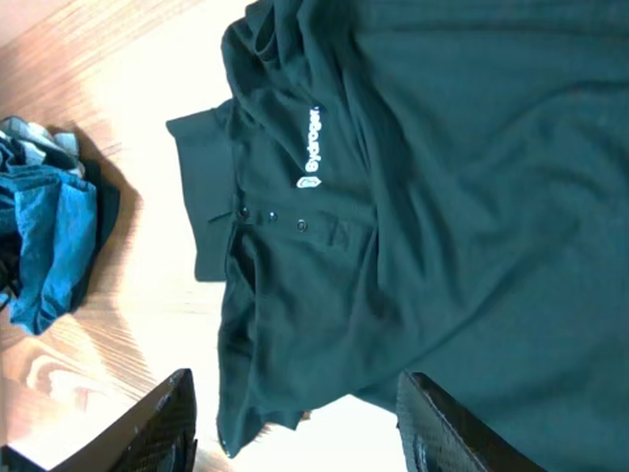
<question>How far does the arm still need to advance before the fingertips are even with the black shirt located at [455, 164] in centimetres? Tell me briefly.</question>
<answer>Approx. 25.7 centimeters.</answer>
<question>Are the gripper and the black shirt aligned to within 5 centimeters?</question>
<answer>no</answer>
